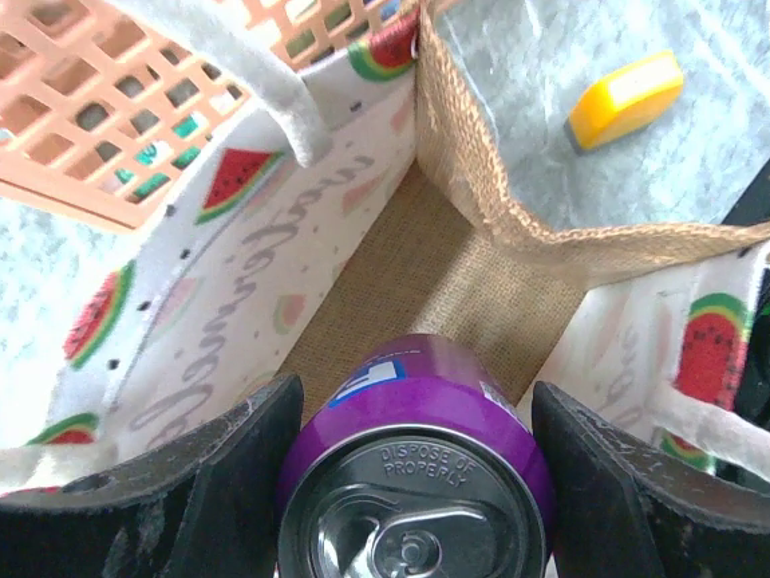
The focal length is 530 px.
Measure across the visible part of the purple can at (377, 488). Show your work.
Real size ≈ 5.7 cm
Edges: (279, 488), (551, 488)
Size in the image = 551 - 279 = 272 px
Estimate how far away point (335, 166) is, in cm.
19.1
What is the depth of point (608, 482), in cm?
8.5
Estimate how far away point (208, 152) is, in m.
0.131
